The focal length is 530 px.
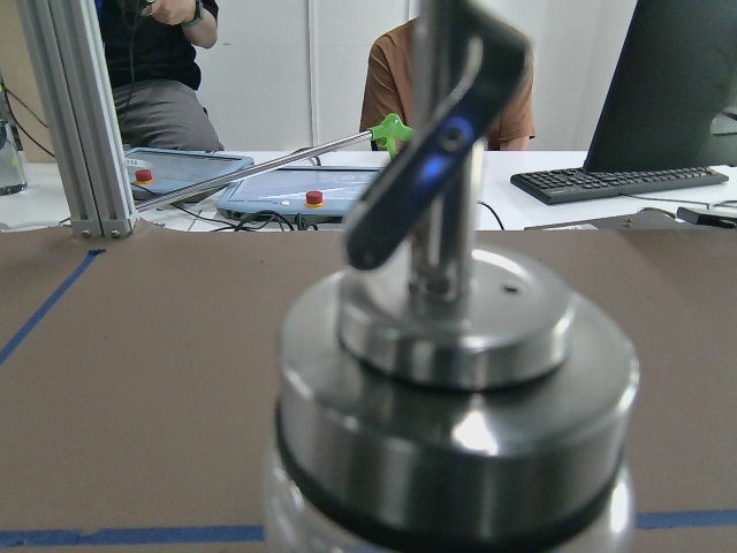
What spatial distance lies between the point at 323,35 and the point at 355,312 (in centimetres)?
233.2

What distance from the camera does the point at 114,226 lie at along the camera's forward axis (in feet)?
1.961

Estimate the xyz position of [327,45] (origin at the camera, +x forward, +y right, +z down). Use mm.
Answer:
(2260, -180, -973)

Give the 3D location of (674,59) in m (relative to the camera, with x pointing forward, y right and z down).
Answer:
(0.670, 0.384, -0.272)

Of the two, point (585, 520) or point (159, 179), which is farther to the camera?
point (159, 179)

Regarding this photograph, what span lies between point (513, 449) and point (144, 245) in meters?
0.555

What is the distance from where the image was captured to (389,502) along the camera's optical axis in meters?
0.138

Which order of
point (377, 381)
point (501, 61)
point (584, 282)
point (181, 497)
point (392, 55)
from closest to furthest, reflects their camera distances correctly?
point (501, 61) → point (377, 381) → point (181, 497) → point (584, 282) → point (392, 55)

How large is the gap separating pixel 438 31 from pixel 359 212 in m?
0.045

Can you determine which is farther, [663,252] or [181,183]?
[181,183]

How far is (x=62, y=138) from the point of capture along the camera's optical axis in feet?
1.802

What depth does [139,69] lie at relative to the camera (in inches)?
57.00

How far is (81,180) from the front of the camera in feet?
1.875

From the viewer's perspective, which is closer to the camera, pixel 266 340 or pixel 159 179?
pixel 266 340

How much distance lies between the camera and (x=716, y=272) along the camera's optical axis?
22.32 inches

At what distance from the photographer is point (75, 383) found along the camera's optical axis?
40.1cm

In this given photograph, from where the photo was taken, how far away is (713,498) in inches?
12.53

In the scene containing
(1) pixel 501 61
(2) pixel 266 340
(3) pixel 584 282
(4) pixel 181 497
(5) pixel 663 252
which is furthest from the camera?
(5) pixel 663 252

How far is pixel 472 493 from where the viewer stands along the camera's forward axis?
0.437ft

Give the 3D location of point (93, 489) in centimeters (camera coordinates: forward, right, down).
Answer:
(31.8, -16.5, 12.8)

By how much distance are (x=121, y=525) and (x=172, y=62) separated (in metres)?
1.455

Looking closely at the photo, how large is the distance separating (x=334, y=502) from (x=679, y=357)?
0.394 metres

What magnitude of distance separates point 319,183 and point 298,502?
876mm
